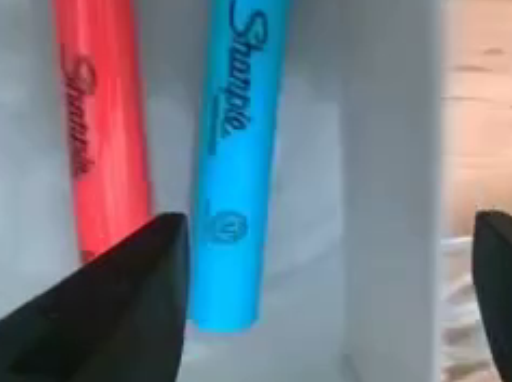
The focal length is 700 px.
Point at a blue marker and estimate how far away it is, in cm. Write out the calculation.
Location: (245, 57)
Endpoints: (209, 54), (284, 60)
Span in the image = sqrt((284 - 209)^2 + (60 - 54)^2) = 75 px
True span: about 1.6 cm
Distance = focal length * true span / span in the image = 700 * 1.6 / 75 = 14.9 cm
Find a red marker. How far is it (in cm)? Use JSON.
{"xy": [89, 57], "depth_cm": 14.3}
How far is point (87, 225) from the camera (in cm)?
15.5
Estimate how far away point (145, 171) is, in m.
0.156
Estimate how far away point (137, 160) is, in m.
0.153
